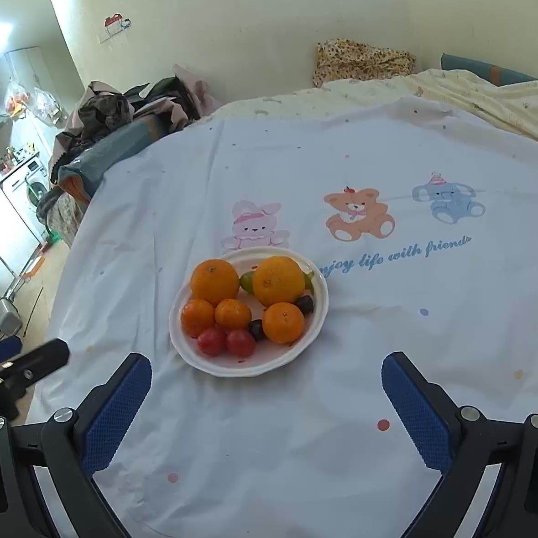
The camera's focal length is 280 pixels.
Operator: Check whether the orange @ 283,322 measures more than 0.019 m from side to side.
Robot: Yes.
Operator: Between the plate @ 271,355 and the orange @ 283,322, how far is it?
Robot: Approx. 0.040 m.
